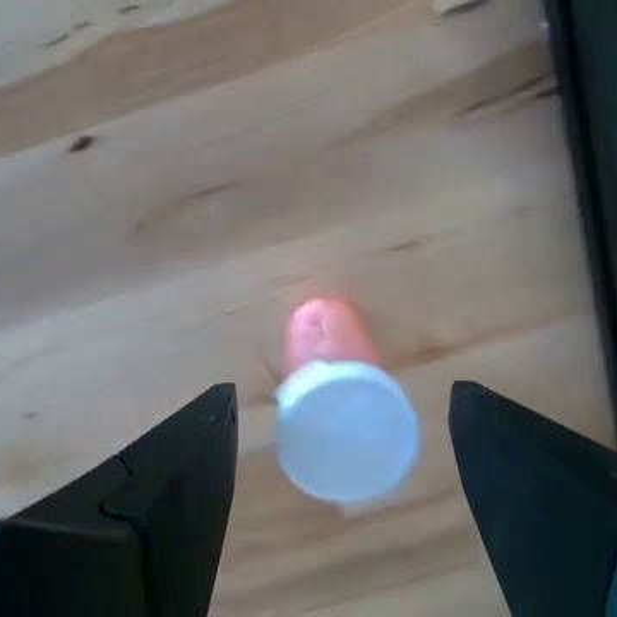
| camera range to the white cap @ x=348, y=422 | 10 cm. |
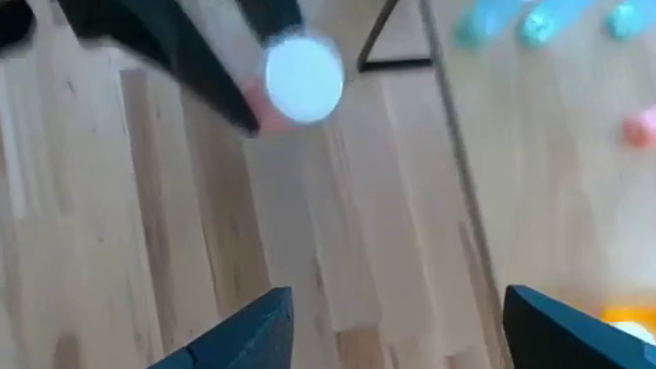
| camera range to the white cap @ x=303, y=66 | 14 cm. |
